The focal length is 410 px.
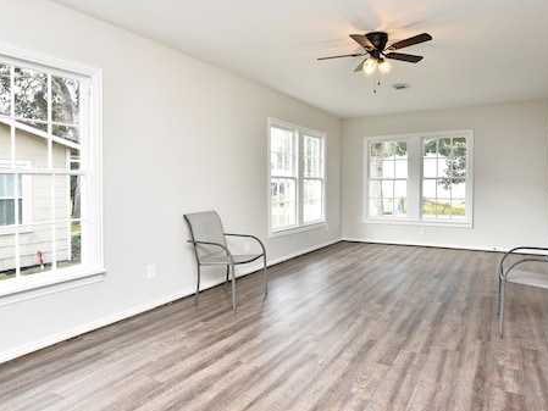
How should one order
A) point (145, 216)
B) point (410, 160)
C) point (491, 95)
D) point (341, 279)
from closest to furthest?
point (145, 216) → point (341, 279) → point (491, 95) → point (410, 160)

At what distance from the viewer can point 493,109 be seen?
22.6 ft

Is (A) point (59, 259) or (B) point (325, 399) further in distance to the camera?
(A) point (59, 259)

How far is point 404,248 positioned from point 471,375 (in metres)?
4.99

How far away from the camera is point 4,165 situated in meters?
2.75

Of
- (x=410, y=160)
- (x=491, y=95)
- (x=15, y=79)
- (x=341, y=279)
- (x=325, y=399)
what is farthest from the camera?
(x=410, y=160)

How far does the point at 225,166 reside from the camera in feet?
15.8

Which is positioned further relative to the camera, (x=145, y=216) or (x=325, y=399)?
(x=145, y=216)

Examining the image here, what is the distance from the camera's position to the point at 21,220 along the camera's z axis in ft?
9.52

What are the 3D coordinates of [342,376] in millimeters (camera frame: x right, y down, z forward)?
(417, 1041, 2515)

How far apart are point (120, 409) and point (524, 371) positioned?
2404mm

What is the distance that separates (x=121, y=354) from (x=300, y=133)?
4563mm

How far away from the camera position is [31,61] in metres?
2.83

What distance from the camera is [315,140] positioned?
7226 mm

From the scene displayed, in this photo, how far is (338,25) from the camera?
3403mm

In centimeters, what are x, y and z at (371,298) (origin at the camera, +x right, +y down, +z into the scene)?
(100, 95, 421)

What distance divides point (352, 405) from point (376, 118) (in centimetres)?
651

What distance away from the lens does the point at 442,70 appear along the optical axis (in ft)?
15.7

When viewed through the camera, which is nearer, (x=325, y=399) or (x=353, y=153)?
(x=325, y=399)

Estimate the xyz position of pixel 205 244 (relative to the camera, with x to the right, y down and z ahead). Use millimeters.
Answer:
(-705, 399, 4192)

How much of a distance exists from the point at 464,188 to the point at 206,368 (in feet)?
20.0

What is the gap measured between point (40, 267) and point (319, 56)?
3.27 m

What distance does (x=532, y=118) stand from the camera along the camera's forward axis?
6.60 m
